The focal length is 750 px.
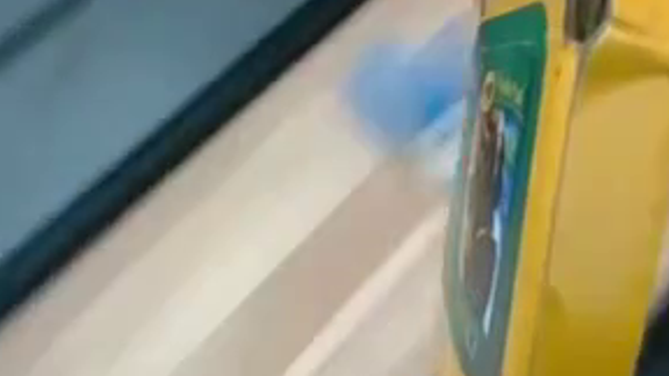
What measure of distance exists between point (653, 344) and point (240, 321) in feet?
0.741

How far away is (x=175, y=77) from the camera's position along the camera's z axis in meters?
1.807

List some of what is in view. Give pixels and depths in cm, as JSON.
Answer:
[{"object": "yellow printed box", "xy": [556, 207], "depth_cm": 5.3}]

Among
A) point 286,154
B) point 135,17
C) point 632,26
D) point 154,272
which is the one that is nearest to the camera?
point 632,26

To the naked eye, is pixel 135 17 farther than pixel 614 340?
Yes

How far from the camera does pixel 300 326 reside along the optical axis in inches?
16.29

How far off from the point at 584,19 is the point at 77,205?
0.447 meters

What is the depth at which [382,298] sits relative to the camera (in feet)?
1.375

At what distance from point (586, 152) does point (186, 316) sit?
393 millimetres

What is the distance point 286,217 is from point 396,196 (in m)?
0.067

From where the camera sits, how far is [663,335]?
1.260 feet

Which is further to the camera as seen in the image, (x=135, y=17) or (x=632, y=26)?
(x=135, y=17)

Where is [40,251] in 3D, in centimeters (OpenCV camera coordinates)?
(-17.0, 3.9, 45.0)

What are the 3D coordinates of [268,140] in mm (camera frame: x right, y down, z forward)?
(-42, -29, 500)

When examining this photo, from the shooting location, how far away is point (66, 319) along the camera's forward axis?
0.431m

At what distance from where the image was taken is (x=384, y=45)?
0.544 meters

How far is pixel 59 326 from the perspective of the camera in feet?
1.409

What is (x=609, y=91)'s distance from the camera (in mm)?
52
